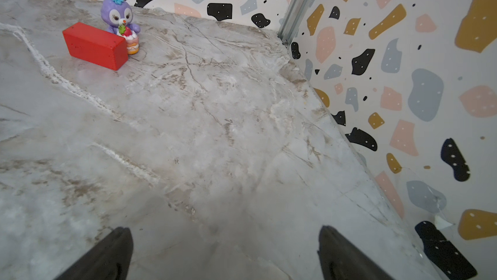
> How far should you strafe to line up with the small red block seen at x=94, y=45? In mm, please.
150 mm to the left or so.
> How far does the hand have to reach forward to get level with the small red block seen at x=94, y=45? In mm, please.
It's 172 mm.
